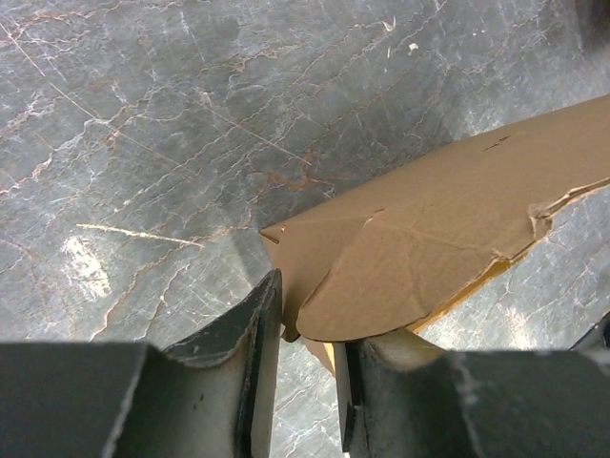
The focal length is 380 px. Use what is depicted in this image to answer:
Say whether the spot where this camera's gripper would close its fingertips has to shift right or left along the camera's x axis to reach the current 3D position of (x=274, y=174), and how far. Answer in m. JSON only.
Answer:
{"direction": "left", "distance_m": 0.022}

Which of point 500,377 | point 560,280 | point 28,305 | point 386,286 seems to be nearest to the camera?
point 500,377

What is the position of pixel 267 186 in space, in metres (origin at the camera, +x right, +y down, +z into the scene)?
(-0.028, -0.028, 0.244)

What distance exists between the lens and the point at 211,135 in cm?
22.6

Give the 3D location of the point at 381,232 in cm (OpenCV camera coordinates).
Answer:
(2.1, 0.1, 11.3)

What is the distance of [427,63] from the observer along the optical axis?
11.23 inches

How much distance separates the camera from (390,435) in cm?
5.5

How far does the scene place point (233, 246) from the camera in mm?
239

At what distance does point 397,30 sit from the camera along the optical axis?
271 millimetres

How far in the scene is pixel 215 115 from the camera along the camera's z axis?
0.226 metres

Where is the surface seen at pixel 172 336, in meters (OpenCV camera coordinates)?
(-0.086, 0.066, 0.230)

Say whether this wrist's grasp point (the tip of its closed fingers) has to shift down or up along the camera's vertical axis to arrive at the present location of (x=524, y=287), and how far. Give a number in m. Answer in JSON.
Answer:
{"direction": "down", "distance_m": 0.037}

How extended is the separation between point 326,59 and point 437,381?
25.1 centimetres

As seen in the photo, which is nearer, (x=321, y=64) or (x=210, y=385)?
(x=210, y=385)

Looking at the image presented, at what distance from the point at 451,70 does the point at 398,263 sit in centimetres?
25.4

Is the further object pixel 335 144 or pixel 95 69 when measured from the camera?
pixel 335 144

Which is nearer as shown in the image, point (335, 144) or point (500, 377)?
point (500, 377)

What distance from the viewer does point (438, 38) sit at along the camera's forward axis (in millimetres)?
287

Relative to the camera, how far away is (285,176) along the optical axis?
0.816 feet

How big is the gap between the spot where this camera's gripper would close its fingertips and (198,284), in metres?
0.109

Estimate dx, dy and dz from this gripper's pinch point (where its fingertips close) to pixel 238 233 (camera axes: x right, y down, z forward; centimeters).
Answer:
(-4.4, -1.7, 9.1)

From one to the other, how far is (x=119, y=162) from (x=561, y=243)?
405 millimetres

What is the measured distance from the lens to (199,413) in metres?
0.047

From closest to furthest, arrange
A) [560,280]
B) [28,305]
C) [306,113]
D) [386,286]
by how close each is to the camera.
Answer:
[386,286] < [28,305] < [306,113] < [560,280]

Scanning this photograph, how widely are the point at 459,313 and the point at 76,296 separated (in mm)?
292

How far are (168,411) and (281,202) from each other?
215 mm

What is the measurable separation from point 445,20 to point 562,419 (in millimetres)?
325
